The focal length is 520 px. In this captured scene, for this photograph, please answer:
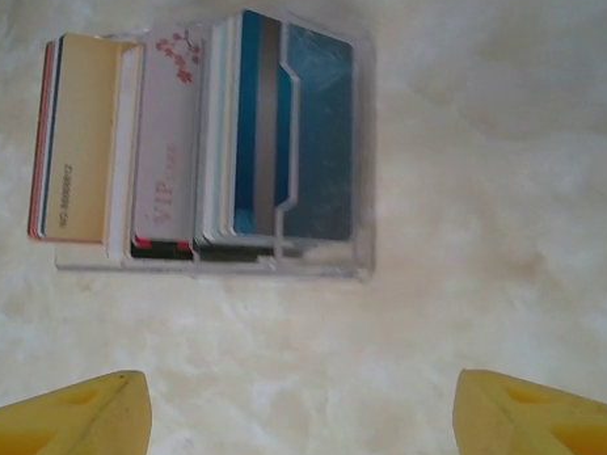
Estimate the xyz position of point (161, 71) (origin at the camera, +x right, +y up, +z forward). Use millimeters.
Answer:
(-55, 61, 197)

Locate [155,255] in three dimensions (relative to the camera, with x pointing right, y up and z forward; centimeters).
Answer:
(-5.5, -1.0, 19.3)

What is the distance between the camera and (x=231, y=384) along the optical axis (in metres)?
0.244

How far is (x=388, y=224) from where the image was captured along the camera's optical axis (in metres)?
0.214

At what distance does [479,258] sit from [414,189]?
0.122 feet

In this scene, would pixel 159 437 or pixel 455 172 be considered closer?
pixel 455 172

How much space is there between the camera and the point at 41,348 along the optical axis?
0.313 meters

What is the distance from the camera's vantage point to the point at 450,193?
203mm

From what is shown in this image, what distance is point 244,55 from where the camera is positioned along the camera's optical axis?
18.6cm

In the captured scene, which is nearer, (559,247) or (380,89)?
(559,247)

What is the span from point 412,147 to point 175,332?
14.9cm

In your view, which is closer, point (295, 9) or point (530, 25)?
point (530, 25)

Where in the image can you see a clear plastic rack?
(209,261)

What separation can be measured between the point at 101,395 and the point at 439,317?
0.482 feet

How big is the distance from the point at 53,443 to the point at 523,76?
0.191 meters

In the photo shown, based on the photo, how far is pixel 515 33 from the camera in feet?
0.643

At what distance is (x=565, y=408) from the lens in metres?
0.075

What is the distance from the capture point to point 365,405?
0.696ft
